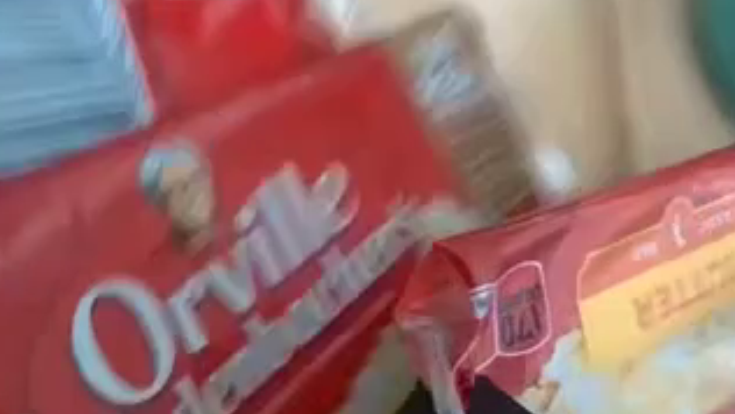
The distance from the camera to pixel (577,75) is 206mm.
The straight-line distance between pixel (210,80) and pixel (19,43) is 30mm.
The camera depth at pixel (515,1) is 204mm.
The distance from the camera to pixel (210,80) comes out to 132mm.
From pixel (305,405) to pixel (515,1) it is 130mm.
The depth of pixel (708,133) exceeds that of pixel (147,15) by 97mm.
The camera is separated from pixel (305,405) by 120mm.
The camera sees pixel (19,43) at a depth of 116mm.
